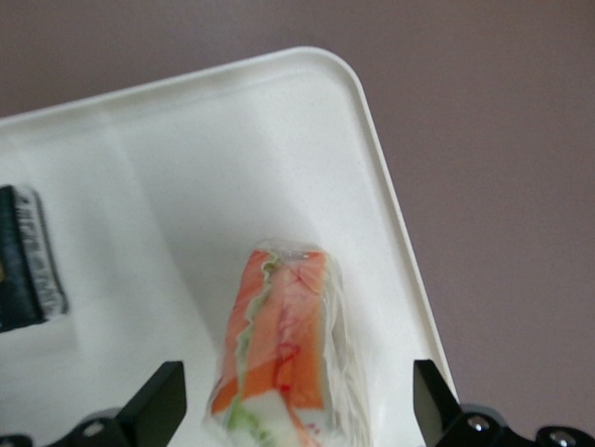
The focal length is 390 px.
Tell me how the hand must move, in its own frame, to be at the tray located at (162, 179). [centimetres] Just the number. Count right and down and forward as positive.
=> (-8.9, -7.4, 8.6)
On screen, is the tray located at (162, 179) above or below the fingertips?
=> above
